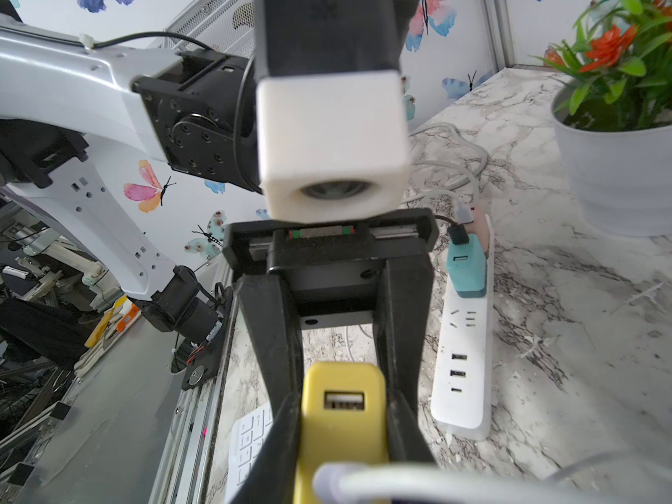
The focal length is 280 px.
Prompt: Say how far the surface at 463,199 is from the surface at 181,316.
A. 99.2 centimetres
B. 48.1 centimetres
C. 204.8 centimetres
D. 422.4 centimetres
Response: B. 48.1 centimetres

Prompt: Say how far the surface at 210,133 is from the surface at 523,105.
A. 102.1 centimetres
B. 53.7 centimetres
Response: B. 53.7 centimetres

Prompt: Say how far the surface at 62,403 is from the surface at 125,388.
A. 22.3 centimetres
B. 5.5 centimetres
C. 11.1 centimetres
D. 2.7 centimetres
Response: A. 22.3 centimetres

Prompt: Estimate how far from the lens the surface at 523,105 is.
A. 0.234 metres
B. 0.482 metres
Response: B. 0.482 metres

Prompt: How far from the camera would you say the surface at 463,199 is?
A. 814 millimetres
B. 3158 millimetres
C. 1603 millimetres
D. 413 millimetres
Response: D. 413 millimetres

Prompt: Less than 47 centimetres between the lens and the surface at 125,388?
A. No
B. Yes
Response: A. No

